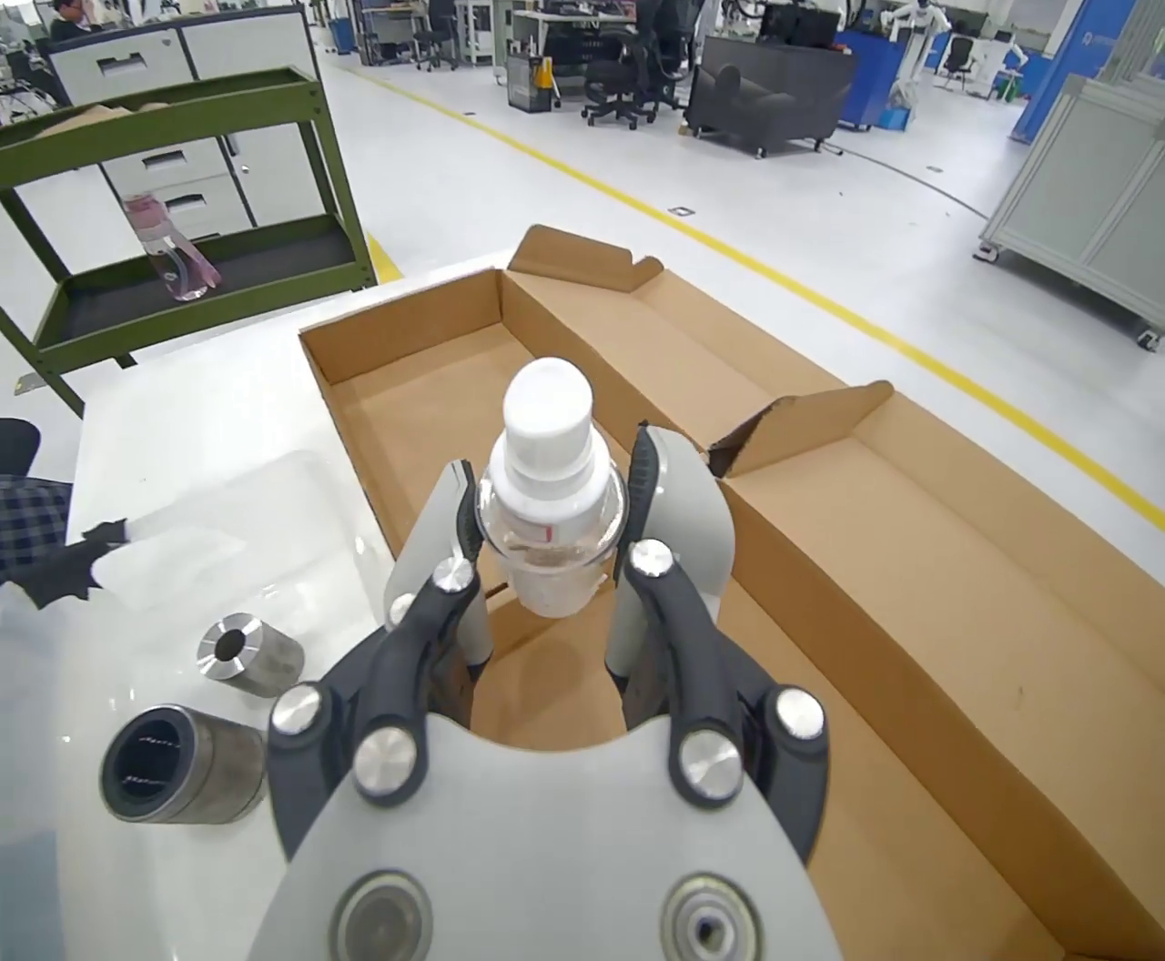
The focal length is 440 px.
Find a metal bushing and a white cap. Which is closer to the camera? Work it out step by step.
Metal bushing: pixel (246, 652), depth ≈ 23.4 cm
White cap: pixel (549, 410), depth ≈ 8.0 cm
Compare the depths: 8.0 < 23.4
Answer: white cap
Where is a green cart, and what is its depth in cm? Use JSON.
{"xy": [207, 118], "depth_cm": 63.4}
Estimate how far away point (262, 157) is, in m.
1.411
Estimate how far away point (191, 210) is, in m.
1.374
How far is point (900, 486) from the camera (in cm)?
34.8
